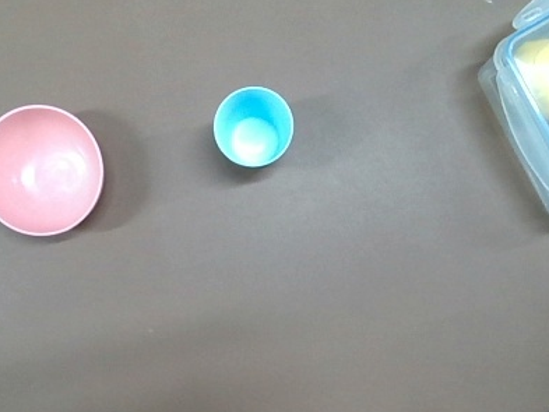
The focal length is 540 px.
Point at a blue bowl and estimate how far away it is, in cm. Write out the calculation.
Position in the image: (254, 120)
Endpoints: (253, 87), (253, 166)
Apparent size = 166 - 87 = 79 px
Actual size ~ 8.2 cm
Depth = focal length * actual size / apparent size = 540 * 8.2 / 79 = 56.1 cm
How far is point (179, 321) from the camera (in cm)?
61.8
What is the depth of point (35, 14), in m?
0.59
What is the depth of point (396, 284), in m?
0.60
